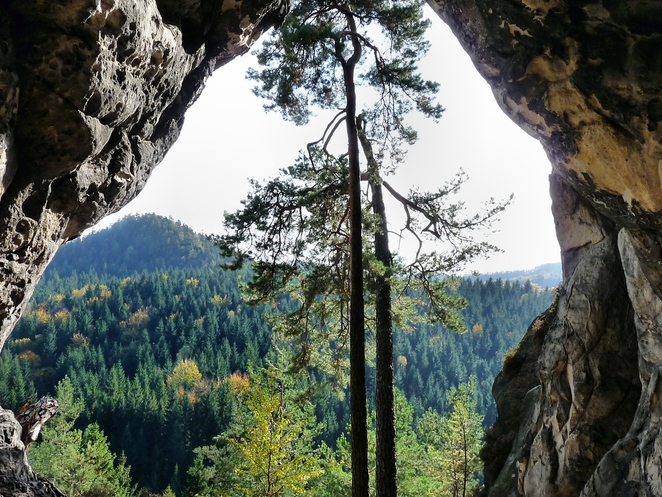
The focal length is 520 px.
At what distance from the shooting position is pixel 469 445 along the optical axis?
23095 millimetres

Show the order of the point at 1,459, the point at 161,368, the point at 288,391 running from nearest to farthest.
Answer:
1. the point at 1,459
2. the point at 288,391
3. the point at 161,368

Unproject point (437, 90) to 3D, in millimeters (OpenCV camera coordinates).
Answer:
(2057, -3057, 10203)

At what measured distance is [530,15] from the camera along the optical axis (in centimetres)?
476

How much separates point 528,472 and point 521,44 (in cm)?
641

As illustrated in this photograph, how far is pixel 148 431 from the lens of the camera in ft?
149

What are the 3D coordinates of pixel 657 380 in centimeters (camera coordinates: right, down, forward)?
(354, 143, 570)

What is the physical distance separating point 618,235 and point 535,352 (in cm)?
500

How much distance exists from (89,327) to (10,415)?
72095 millimetres

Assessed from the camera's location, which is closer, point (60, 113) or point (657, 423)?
point (60, 113)

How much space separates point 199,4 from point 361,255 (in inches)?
182

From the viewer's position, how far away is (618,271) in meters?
7.47

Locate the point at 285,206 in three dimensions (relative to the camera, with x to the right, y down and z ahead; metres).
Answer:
(-0.89, -0.81, 10.09)

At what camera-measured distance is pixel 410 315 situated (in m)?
10.7

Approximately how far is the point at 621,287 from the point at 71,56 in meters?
7.27

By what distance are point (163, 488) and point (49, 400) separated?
36.5 metres

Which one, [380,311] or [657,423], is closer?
[657,423]

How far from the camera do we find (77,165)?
4382 mm

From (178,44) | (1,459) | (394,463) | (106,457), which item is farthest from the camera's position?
(106,457)

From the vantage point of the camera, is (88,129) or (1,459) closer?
(88,129)

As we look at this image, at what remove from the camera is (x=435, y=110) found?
10.5 metres

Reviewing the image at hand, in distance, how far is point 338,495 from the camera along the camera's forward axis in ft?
75.3

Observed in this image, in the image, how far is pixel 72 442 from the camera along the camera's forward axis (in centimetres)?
2477
